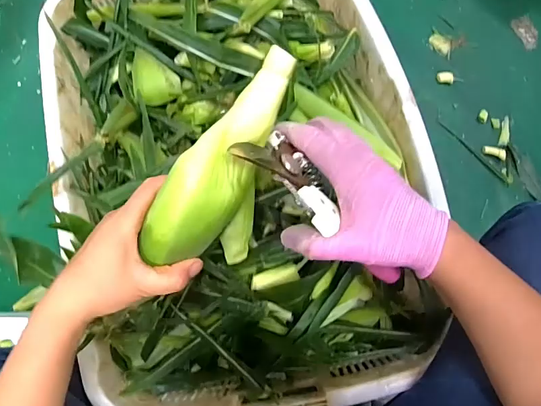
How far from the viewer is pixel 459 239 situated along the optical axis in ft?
1.04

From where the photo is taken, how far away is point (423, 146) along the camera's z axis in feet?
1.58

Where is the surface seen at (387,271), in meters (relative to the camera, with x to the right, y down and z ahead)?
(0.105, 0.057, 0.349)

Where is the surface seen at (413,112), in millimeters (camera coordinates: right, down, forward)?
(184, -109, 488)

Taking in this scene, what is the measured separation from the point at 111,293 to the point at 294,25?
0.48 m

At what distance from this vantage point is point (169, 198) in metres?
0.31

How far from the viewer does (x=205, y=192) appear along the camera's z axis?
0.30 metres

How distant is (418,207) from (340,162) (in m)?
0.07

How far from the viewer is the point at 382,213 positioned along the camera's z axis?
1.001 ft

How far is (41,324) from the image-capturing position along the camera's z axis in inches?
11.57

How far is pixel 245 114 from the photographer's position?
285mm

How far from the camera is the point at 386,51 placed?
0.51m

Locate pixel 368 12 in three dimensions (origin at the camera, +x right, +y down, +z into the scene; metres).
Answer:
(0.150, -0.251, 0.512)

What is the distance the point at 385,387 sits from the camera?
435mm
